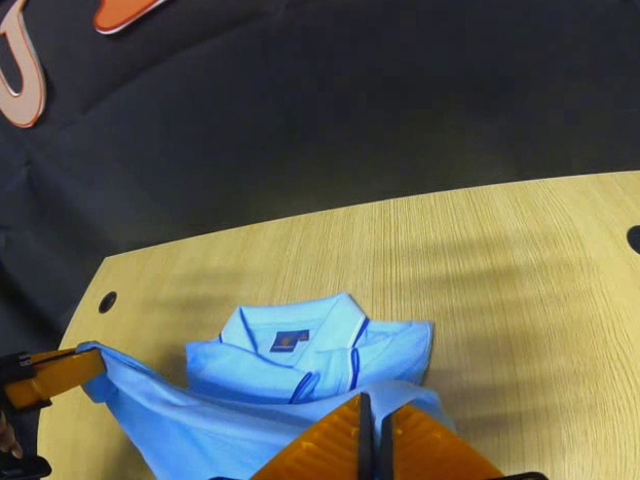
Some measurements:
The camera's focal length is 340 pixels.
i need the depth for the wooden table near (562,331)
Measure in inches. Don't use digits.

eight inches

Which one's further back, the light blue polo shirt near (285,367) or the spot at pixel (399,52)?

the light blue polo shirt near (285,367)

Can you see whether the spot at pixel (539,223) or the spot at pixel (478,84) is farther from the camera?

the spot at pixel (539,223)

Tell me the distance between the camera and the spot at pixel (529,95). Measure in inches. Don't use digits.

nine inches

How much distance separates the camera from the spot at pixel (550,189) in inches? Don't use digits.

thirteen inches

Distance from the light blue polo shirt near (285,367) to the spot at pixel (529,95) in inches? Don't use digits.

fifteen inches

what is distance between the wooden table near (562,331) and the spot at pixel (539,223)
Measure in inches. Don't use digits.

six inches

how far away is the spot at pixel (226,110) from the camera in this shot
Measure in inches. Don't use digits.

twelve inches

